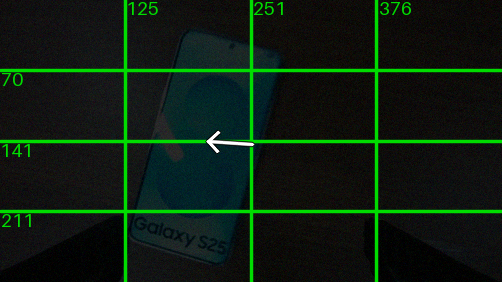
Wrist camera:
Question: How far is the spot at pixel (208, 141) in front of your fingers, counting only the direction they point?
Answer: 7.9 cm

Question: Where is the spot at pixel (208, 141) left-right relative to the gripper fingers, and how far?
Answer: left by 2.8 cm

